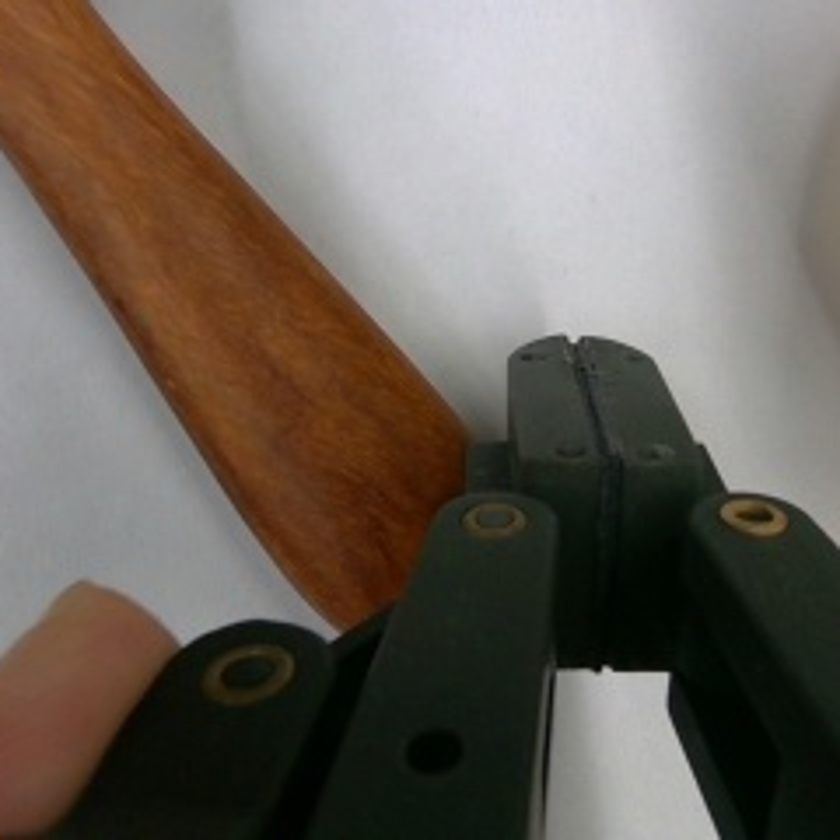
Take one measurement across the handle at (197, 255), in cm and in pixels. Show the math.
Actual span ≈ 2.2 cm
Opposite edges: (116, 318), (265, 203)
Span in pixels = sqrt((265 - 116)^2 + (318 - 203)^2) = 188 px
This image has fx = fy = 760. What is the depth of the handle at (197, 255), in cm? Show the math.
Depth = focal length * actual span / span in pixels = 760 * 2.2 / 188 = 8.9 cm
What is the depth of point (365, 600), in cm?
8.9
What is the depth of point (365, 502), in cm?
9.3
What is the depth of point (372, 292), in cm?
11.4
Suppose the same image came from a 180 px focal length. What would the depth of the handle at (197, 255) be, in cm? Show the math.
Depth = focal length * actual span / span in pixels = 180 * 2.2 / 188 = 2.1 cm
